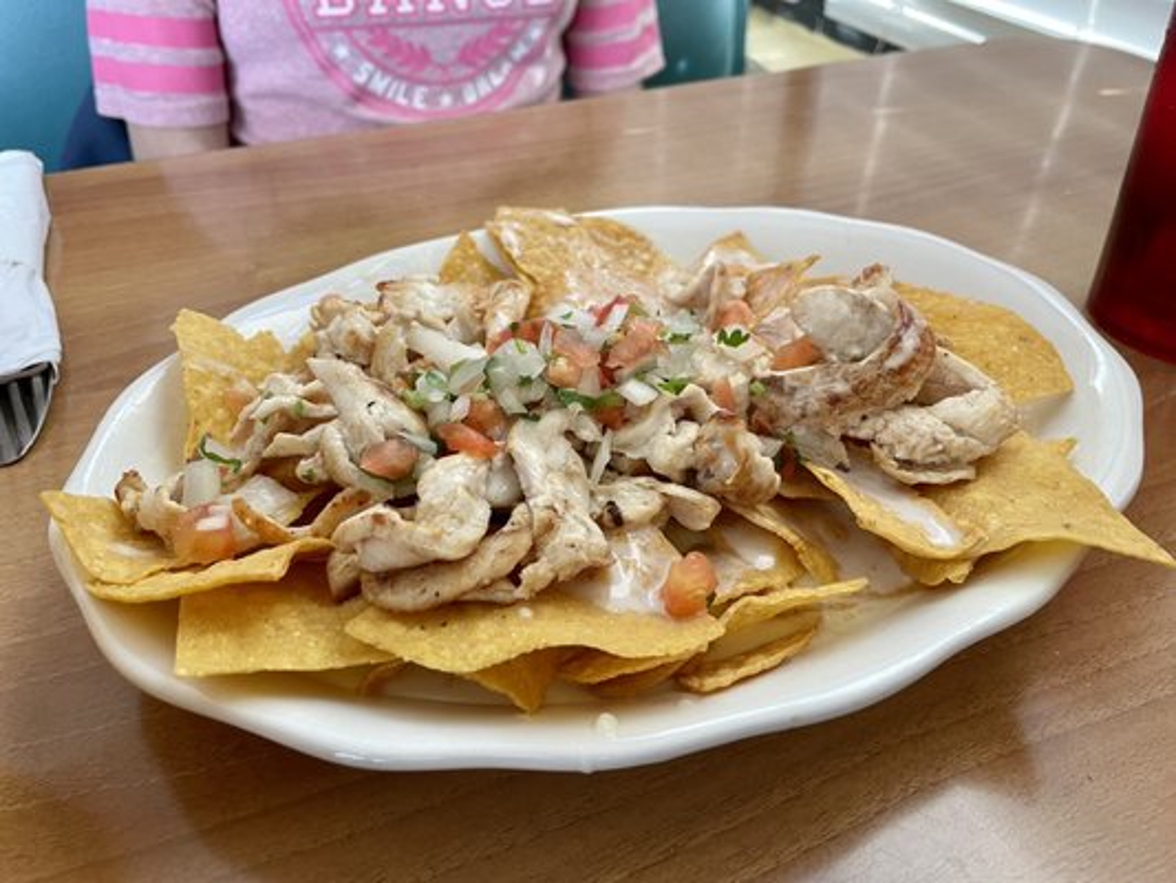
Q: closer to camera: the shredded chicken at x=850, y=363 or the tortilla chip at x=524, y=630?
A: The tortilla chip.
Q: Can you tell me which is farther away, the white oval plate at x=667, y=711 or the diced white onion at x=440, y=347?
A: The diced white onion.
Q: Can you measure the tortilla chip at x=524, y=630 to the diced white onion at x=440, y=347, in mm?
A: 134 mm.
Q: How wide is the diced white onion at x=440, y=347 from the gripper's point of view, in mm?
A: 10 mm.
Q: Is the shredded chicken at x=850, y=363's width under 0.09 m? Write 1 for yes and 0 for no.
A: 1
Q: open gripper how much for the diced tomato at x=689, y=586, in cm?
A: 1.4 cm.
